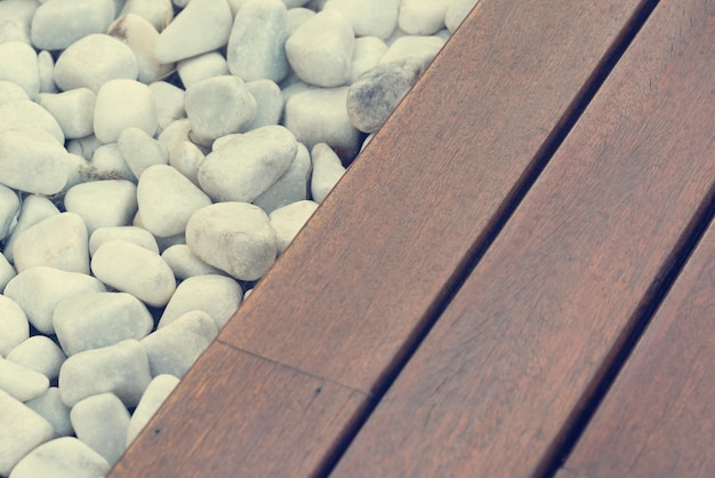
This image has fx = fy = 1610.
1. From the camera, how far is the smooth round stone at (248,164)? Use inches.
32.8 inches
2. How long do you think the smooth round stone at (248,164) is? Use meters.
0.055 meters
